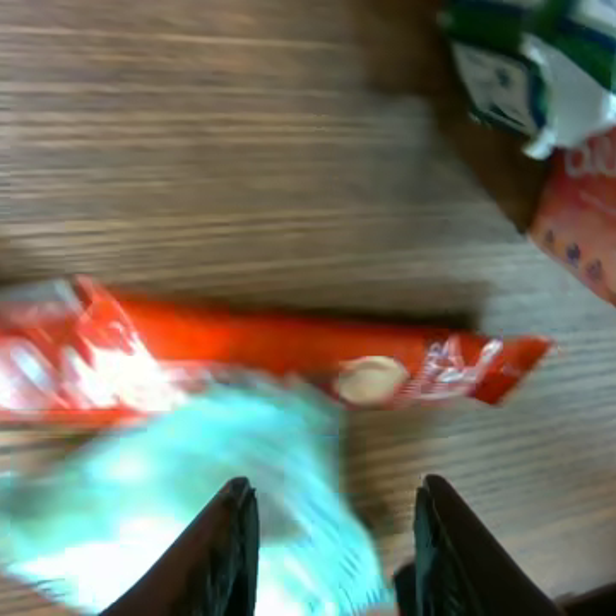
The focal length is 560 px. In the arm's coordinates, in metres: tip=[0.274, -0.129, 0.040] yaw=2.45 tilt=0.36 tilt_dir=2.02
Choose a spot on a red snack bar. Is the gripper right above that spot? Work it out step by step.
Red snack bar: pixel (219, 360)
Spot straight below the gripper: (271, 344)
Gap right in the image ≈ -0.012 m
Gap up in the image ≈ -0.002 m
Image right, in the arm's axes = (cos(yaw), sin(yaw)) = (cos(2.45), sin(2.45)) = (-0.770, 0.638)
Image up, in the arm's axes = (-sin(yaw), cos(yaw)) = (-0.638, -0.770)
Move = gap right × image right + gap up × image up = -0.012 × (-0.770, 0.638) + (-0.002) × (-0.638, -0.770) = (0.011, -0.006) m
New position = tip + move = (0.274, -0.129) + (0.011, -0.006) = (0.285, -0.135) m
Length of the move = √(0.011² + (-0.006)²) = 0.013 m
Lined up (within 0.02 m)? 0.013 < 0.02, so yes
